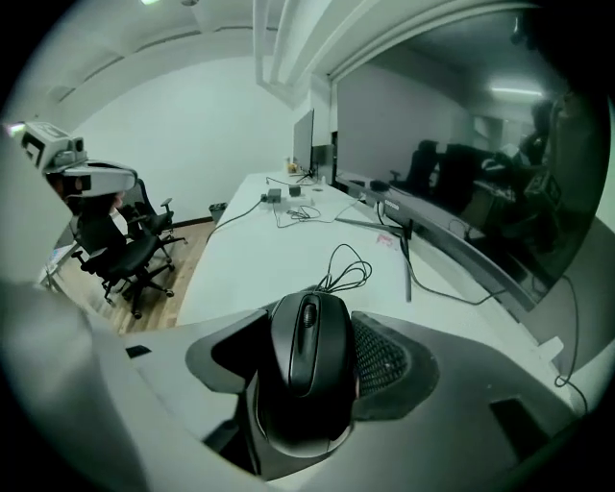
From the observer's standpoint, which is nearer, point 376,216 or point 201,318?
point 201,318

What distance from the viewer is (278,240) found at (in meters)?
0.385

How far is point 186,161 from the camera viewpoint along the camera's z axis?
167.2 cm

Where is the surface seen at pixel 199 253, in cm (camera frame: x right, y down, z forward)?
(-135.6, 13.1, 158.6)

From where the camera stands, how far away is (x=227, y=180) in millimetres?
2016

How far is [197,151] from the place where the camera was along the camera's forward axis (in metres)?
1.647

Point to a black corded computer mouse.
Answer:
(308, 361)

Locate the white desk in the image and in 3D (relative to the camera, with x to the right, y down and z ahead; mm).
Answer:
(258, 258), at (-111, 37, 324)

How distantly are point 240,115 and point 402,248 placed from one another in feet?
8.136

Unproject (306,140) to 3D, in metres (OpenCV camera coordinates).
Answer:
(-0.010, -0.666, 0.840)

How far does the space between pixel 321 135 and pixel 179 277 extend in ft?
6.896

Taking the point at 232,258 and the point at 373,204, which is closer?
the point at 232,258

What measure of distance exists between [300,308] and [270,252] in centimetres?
27.3

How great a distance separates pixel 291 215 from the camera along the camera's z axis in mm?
516

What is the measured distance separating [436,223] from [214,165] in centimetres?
257.6

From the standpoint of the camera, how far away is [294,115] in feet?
5.437

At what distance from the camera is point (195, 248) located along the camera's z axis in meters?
1.670

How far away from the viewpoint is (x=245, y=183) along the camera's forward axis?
1125mm

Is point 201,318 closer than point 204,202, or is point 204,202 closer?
point 201,318
